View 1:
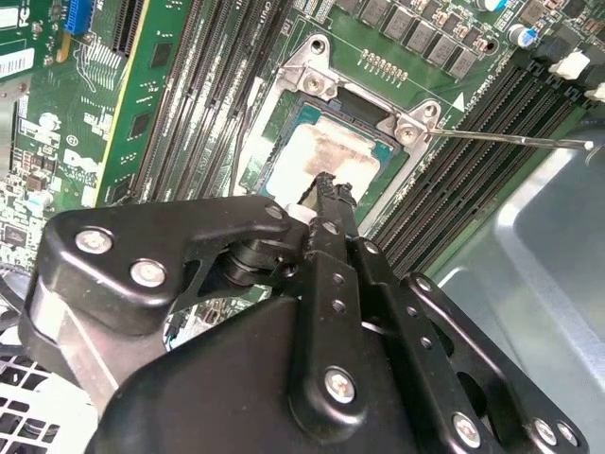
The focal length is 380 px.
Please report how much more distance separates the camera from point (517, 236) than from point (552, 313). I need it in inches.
1.2
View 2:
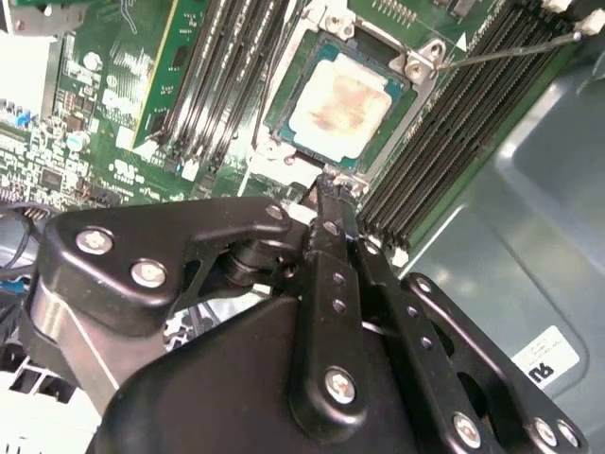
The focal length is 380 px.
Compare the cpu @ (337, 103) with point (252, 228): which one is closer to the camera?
point (252, 228)
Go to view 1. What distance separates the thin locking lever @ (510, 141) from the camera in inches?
4.8
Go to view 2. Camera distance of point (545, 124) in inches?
7.5
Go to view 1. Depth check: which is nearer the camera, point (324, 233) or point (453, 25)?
point (324, 233)
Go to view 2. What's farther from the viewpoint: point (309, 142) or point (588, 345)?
point (309, 142)
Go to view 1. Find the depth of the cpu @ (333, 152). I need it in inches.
6.6
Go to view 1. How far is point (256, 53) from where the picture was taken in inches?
5.9
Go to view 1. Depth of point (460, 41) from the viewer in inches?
5.8
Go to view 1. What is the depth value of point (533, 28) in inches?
5.7
